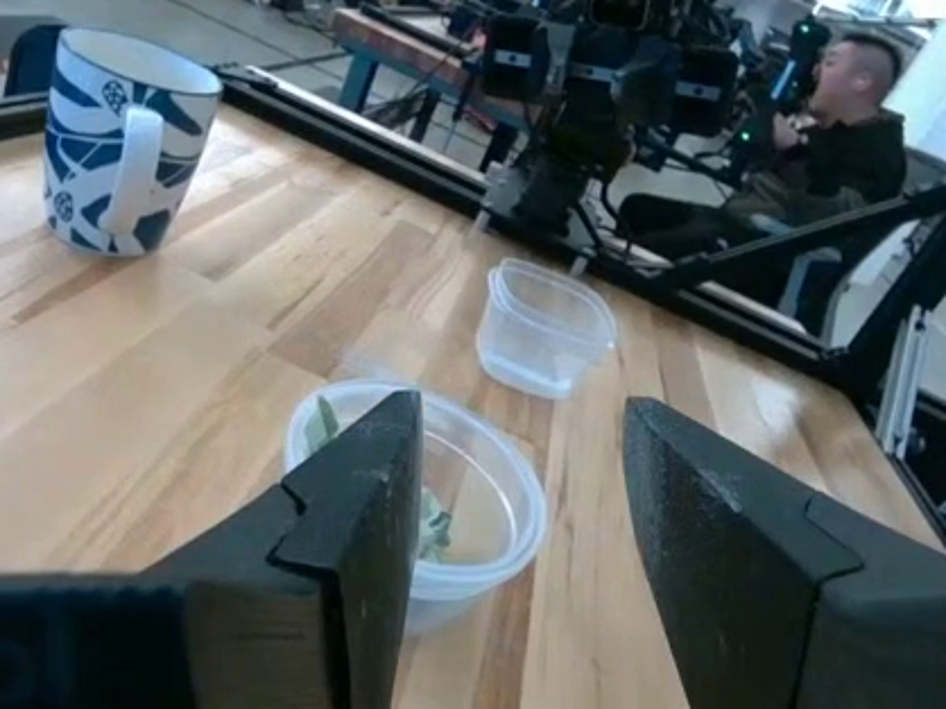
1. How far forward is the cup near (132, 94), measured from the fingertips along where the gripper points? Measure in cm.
29.6 centimetres.
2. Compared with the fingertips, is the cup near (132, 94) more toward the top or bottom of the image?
Top.
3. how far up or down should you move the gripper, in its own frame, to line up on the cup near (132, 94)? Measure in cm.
3.0 centimetres up.
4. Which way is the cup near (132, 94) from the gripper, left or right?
Left.
